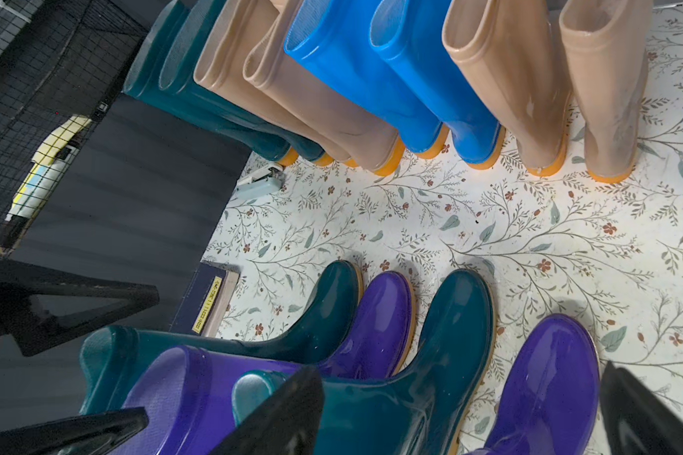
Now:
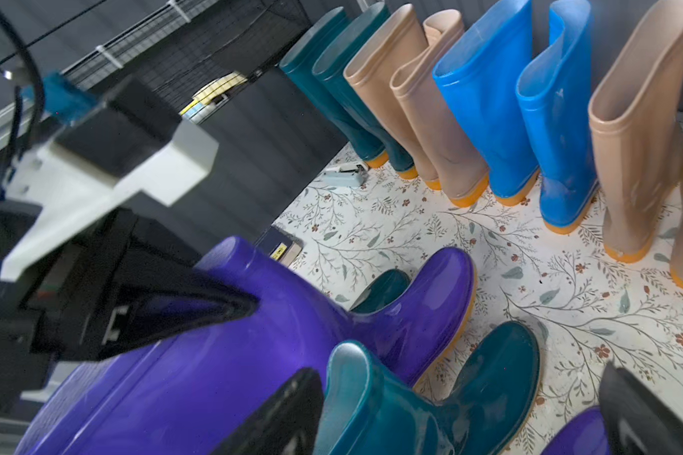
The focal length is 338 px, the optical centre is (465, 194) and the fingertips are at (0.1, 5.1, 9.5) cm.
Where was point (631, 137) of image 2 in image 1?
[498, 55]
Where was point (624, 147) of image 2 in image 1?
[493, 68]
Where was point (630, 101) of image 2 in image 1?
[481, 18]
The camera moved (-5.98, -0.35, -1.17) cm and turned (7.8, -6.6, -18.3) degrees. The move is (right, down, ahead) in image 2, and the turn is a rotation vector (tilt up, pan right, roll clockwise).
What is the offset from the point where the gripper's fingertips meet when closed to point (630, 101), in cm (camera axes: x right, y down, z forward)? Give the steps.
Match in image 1: (481, 18)
Lens distortion: small
With the camera's turn undone = (481, 18) rotated by (-7.8, 6.6, 18.3) degrees = (564, 88)
Shift in x = 564 - 630 = -66 px
Pixels from centre = 564 - 465 = 99 px
Depth = (focal length * move right - pixels from centre * move ahead) / shift = (338 * (-5.98) - 99 * (-1.17)) / (-66) = (-2021.24 - (-115.83)) / (-66) = -1905.41 / (-66) = 28.9 cm
Right of the camera ~ 14.2 cm
Down from the camera ~ -7.5 cm
Offset = (right, down, depth) - fingertips = (14.2, -7.5, 28.9) - (0.1, 5.1, 9.5) = (14.1, -12.6, 19.4) cm
Between the fingers? no
